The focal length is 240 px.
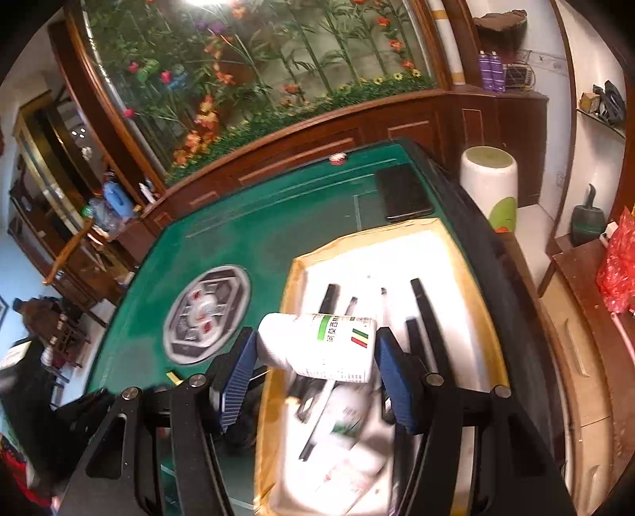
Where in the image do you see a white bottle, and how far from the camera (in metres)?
[317,346], 0.109 metres

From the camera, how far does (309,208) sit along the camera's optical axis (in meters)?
0.449

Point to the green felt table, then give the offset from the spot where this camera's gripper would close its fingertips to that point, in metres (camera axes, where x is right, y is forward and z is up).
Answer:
(254, 238), offset (-0.120, 0.324, 0.091)

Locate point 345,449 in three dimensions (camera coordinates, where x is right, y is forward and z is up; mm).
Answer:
(22, 149, -140)

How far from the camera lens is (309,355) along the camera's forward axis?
109mm

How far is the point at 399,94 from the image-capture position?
3.077 ft

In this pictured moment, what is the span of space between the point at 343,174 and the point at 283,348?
45.4 cm

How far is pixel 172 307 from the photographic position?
1.346 feet

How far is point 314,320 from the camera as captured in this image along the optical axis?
0.119m

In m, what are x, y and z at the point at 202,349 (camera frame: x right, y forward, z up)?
(-0.164, 0.310, -0.119)

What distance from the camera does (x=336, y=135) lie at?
3.597ft

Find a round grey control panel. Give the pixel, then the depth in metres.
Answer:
(206, 314), 0.358 metres

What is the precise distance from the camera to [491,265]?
0.227 meters

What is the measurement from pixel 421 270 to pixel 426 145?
1.160 meters

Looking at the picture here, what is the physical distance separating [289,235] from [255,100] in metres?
1.075

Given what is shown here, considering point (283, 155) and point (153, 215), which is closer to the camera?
point (283, 155)

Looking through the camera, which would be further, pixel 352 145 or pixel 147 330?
pixel 352 145

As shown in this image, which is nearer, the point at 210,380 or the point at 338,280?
the point at 210,380

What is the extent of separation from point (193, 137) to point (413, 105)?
120.7 centimetres

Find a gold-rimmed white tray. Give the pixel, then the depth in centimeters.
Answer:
(481, 316), 16.3 centimeters

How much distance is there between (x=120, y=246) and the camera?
1497mm
